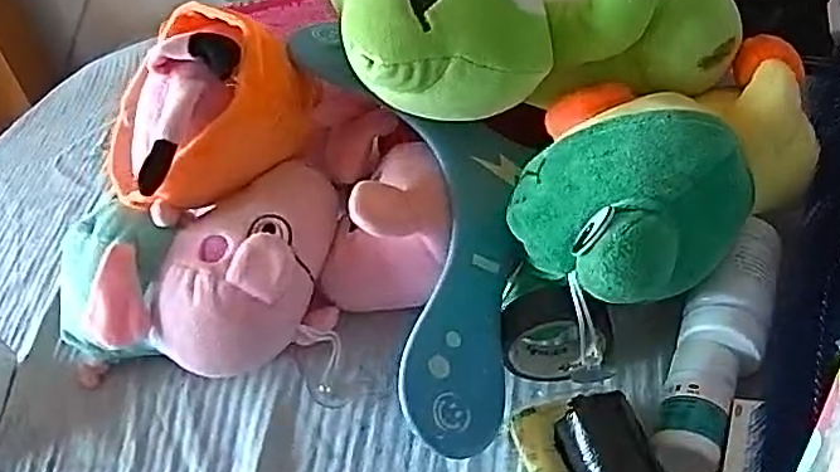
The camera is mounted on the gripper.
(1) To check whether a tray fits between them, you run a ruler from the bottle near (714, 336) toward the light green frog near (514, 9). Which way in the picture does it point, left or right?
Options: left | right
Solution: left
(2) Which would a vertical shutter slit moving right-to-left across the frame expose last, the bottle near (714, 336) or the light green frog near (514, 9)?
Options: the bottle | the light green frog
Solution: the light green frog
